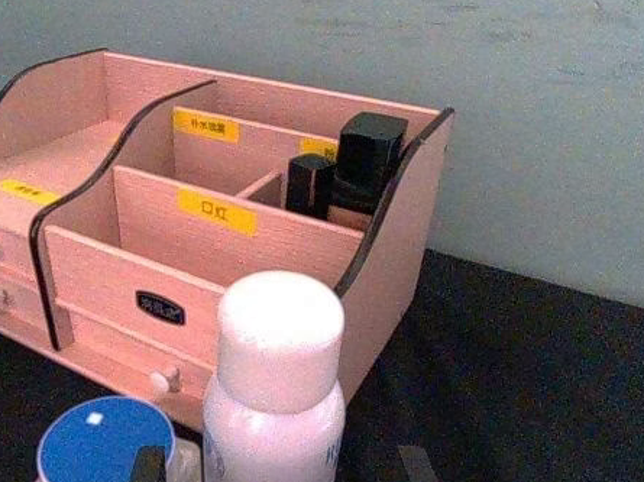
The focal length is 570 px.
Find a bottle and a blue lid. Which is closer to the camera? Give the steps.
Bottle: at (275, 403), depth ≈ 15.3 cm
Blue lid: at (89, 449), depth ≈ 22.5 cm
Comparison: 15.3 < 22.5
Answer: bottle
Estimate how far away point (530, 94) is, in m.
0.395
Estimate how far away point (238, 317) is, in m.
0.151
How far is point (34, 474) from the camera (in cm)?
28.2
